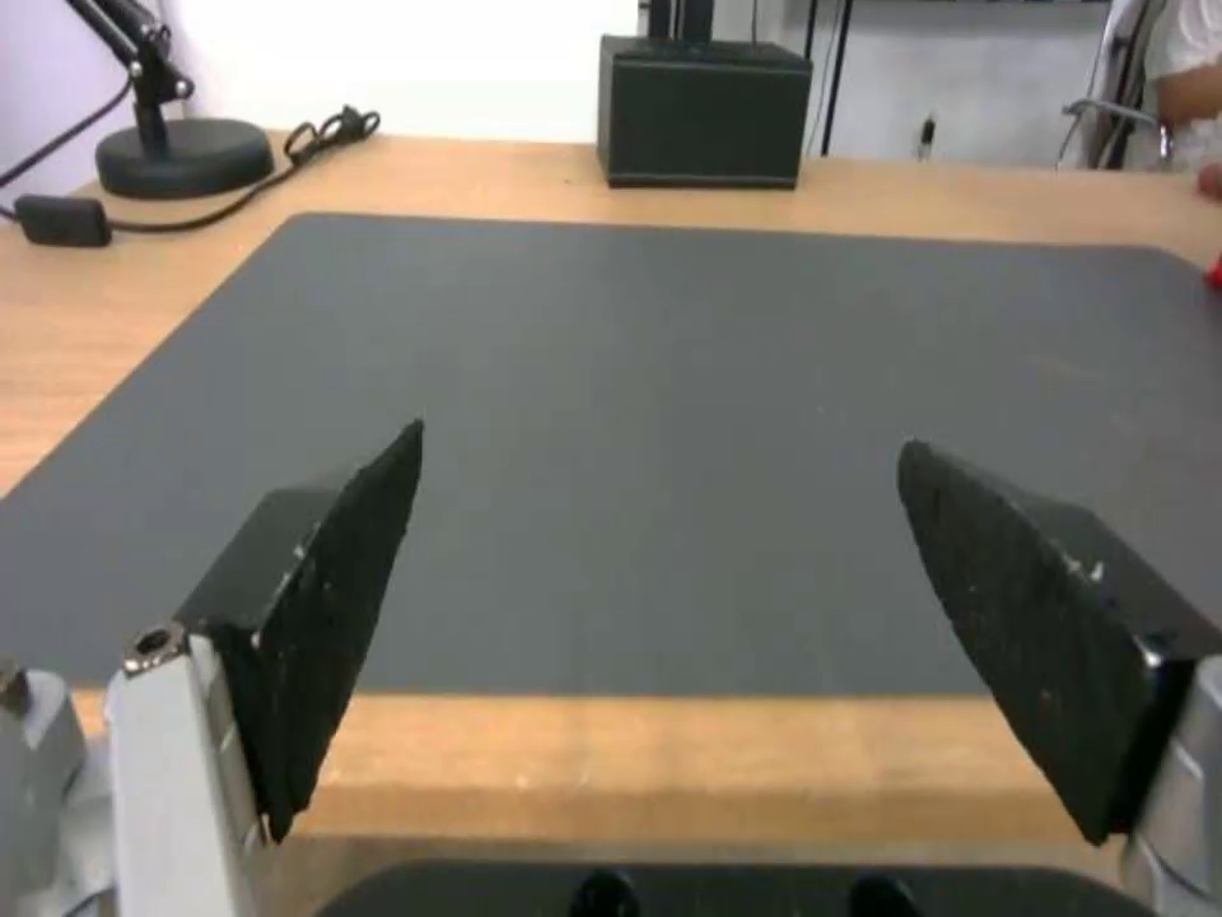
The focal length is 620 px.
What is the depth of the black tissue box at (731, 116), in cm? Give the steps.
True size ~ 20.6 cm
Opposite edges: (599, 110), (805, 120)
Apparent size = sqrt((805 - 599)**2 + (120 - 110)**2) = 206 px
Distance = focal length * true size / apparent size = 620 * 20.6 / 206 = 62.0 cm
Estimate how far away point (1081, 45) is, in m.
2.771
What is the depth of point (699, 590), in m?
0.259
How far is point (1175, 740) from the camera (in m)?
0.073
